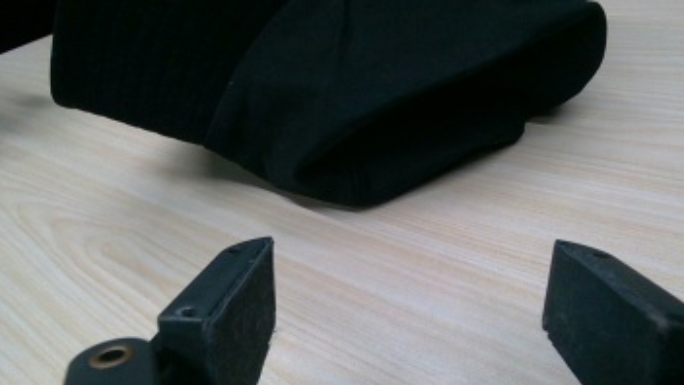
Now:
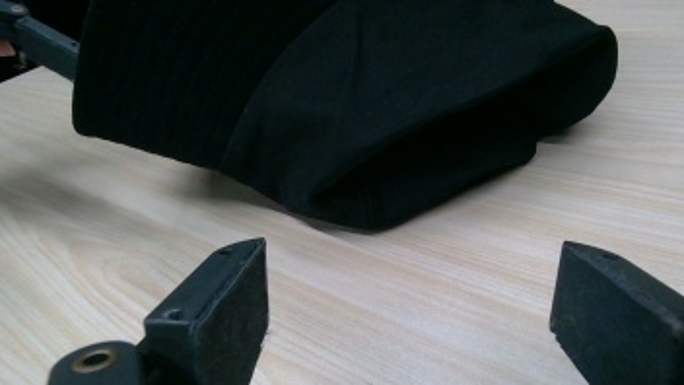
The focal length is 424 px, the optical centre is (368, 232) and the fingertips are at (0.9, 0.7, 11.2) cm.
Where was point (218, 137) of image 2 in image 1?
[202, 110]
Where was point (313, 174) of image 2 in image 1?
[298, 148]
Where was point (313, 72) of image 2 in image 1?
[299, 44]
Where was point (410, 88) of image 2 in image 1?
[397, 61]
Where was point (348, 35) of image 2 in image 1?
[335, 7]
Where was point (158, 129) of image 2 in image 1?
[140, 101]
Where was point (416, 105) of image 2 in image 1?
[403, 78]
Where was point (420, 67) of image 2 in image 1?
[407, 40]
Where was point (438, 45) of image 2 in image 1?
[425, 18]
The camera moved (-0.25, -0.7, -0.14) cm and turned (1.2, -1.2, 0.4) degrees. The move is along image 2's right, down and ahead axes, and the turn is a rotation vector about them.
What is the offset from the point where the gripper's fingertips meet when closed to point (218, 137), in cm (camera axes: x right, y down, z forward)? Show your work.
In image 1: (202, 110)
Lens distortion: small
With the camera's turn undone = (202, 110) rotated by (-1.2, 1.2, -0.4) degrees = (212, 122)
Disparity in y = 122 - 137 = -15 px
Pixels from centre = 122 - 232 = -110 px
Depth = (focal length × move down - pixels from centre × move ahead) / disparity = (424 × (-0.7) - (-110) × (-0.14)) / (-15) = (-296.8 - 15.4) / (-15) = -312.2 / (-15) = 20.8 cm
Right of the camera = (x - centre x) × depth / focal length = (218 - 368) × 20.8 / 424 = -7.4 cm
Down from the camera = (y - centre y) × depth / focal length = (137 - 232) × 20.8 / 424 = -4.7 cm
Offset = (right, down, depth) - fingertips = (-7.4, -4.7, 20.8) - (0.9, 0.7, 11.2) = (-8.3, -5.4, 9.6) cm
Between the fingers? no
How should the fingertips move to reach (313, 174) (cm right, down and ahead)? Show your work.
In image 1: (298, 148)
Lens distortion: small
With the camera's turn undone = (298, 148) rotated by (-1.2, 1.2, -0.4) degrees = (307, 158)
Disparity in y = 158 - 174 = -16 px
Pixels from centre = 158 - 232 = -74 px
Depth = (focal length × move down - pixels from centre × move ahead) / disparity = (424 × (-0.7) - (-74) × (-0.14)) / (-16) = (-296.8 - 10.36) / (-16) = -307.16 / (-16) = 19.2 cm
Right of the camera = (x - centre x) × depth / focal length = (313 - 368) × 19.2 / 424 = -2.5 cm
Down from the camera = (y - centre y) × depth / focal length = (174 - 232) × 19.2 / 424 = -2.6 cm
Offset = (right, down, depth) - fingertips = (-2.5, -2.6, 19.2) - (0.9, 0.7, 11.2) = (-3.4, -3.3, 8.0) cm
Between the fingers? no
